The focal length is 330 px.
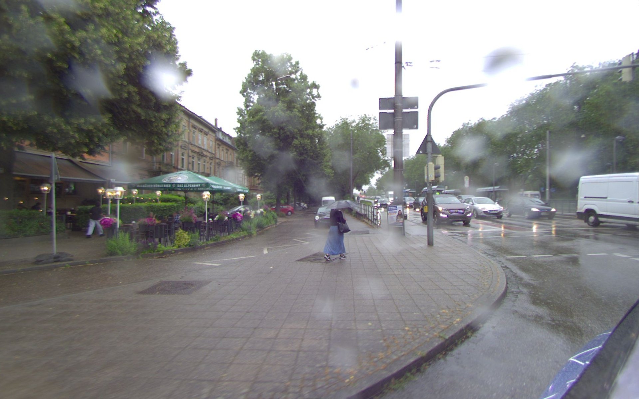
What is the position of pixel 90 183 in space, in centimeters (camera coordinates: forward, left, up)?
(2565, 1744, 89)

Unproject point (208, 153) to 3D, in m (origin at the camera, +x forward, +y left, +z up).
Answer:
(51.16, 16.59, 6.38)

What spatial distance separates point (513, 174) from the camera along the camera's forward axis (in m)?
76.9

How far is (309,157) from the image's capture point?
36703 mm

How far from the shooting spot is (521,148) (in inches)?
2643

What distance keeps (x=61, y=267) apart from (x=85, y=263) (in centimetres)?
63

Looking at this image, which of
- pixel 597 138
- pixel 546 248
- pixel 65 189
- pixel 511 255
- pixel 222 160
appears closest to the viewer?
pixel 511 255

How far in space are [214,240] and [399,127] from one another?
9356 millimetres

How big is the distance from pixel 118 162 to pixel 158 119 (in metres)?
17.0

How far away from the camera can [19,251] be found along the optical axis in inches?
424

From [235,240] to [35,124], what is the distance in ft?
27.6

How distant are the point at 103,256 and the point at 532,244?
13.5 metres

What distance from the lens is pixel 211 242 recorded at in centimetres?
1398

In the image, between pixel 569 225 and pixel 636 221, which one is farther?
pixel 569 225

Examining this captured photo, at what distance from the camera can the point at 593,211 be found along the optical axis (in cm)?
1617

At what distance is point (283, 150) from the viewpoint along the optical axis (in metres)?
37.0

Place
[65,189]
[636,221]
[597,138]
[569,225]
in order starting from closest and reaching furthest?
[636,221]
[569,225]
[65,189]
[597,138]

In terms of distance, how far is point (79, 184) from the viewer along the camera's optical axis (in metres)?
24.4

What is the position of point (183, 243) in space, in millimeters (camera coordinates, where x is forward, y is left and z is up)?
(12763, 5095, -1784)

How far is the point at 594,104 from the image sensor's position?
42.2 meters

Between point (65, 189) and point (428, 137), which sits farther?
point (65, 189)

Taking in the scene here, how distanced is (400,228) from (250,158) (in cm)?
2407

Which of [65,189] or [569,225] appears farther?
[65,189]
